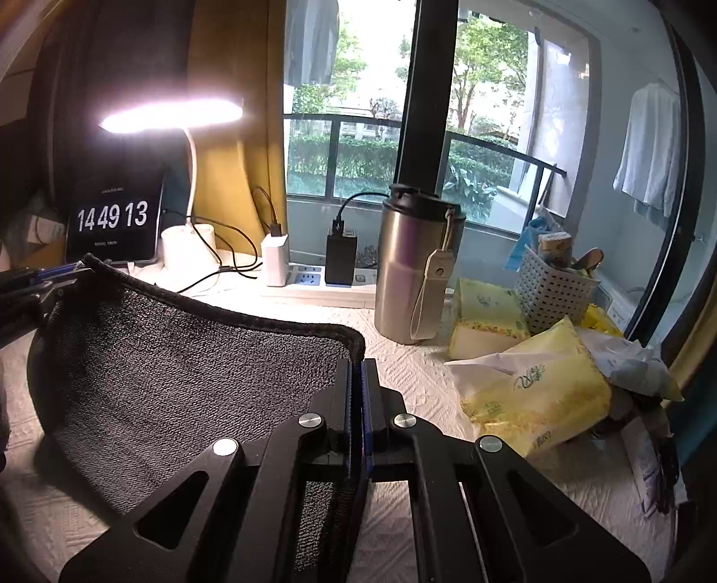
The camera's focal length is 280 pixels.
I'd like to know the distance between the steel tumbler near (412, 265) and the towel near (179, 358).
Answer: about 216mm
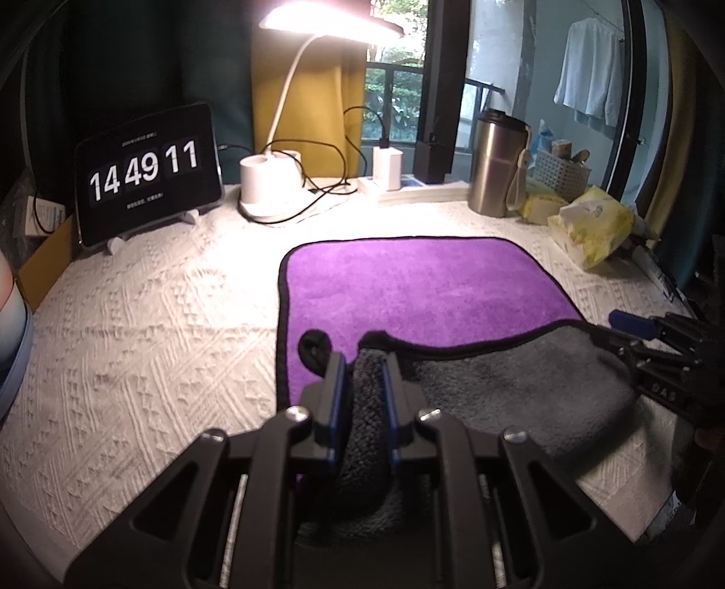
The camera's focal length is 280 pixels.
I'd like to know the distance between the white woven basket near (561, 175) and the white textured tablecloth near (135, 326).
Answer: about 676mm
